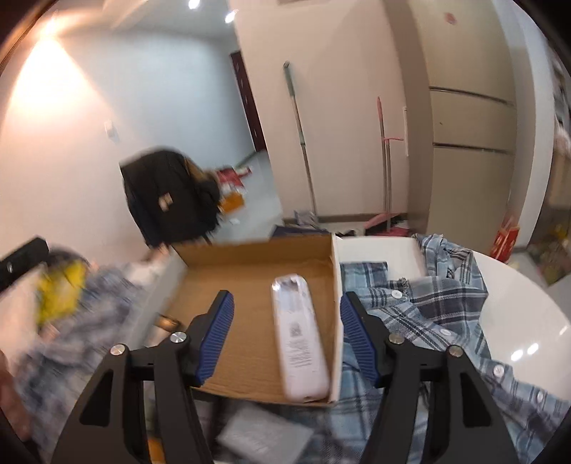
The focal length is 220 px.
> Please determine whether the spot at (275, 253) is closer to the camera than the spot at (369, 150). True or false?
true
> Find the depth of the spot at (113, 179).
1.40 m
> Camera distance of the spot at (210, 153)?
2.79 m
